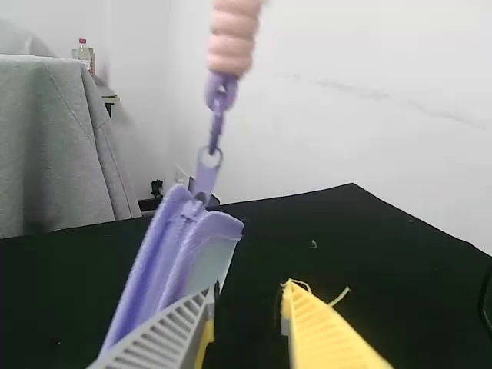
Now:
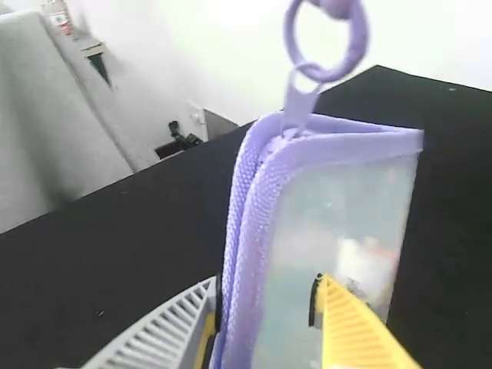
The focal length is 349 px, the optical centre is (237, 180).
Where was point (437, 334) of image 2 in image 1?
out of view
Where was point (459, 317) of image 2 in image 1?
out of view
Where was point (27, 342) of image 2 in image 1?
out of view
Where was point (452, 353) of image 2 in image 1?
out of view
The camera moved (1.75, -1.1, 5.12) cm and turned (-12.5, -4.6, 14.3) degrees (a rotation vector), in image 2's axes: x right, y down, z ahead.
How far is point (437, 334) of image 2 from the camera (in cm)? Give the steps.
Same point in image 1: out of view, so can't triangulate
Estimated depth ≈ 27.2 cm
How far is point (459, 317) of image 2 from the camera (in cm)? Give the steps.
Same point in image 1: out of view, so can't triangulate
Estimated depth ≈ 27.8 cm
